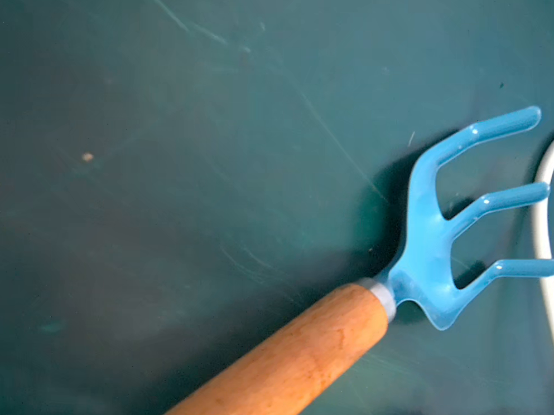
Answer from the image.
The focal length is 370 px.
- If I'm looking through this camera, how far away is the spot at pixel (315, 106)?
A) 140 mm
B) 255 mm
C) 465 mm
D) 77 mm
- A)
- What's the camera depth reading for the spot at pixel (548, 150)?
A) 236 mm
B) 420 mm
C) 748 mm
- A)
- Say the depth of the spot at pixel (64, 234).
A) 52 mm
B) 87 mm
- B)
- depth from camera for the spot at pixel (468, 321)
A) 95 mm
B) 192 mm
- B)
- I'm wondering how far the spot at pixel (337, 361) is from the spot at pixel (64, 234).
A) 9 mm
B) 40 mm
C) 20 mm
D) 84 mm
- D)
